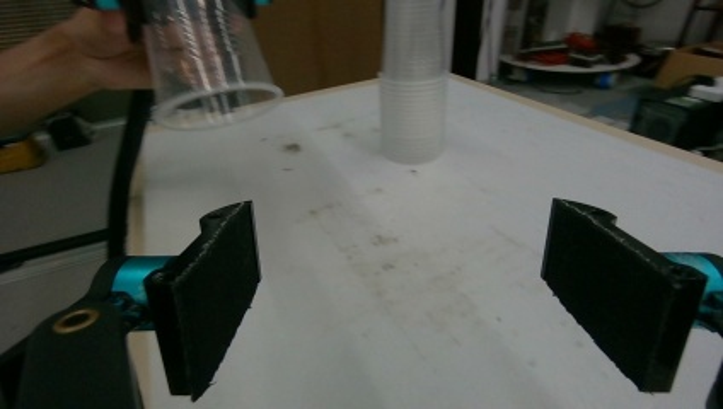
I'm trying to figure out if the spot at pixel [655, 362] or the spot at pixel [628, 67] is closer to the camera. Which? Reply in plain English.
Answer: I'd say the spot at pixel [655, 362].
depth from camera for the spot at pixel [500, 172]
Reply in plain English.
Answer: Depth: 37.6 centimetres.
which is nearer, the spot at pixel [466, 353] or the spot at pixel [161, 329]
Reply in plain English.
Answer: The spot at pixel [161, 329], it seems.
